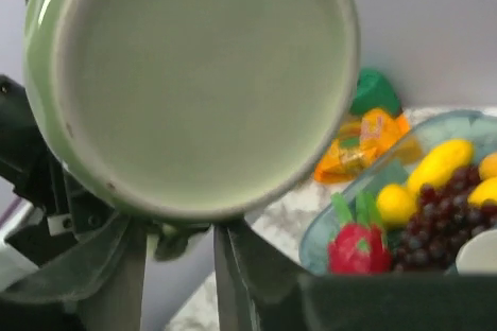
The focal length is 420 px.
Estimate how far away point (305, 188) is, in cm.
94.0
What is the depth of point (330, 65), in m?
0.118
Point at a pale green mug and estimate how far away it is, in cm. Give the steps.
Location: (191, 62)
Edges: (24, 57), (358, 57)
Size in the image = 358 − 24 = 334 px
Real size ≈ 9.3 cm
Distance from the camera = focal length × real size / size in the image = 420 × 9.3 / 334 = 11.7 cm
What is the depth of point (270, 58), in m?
0.111
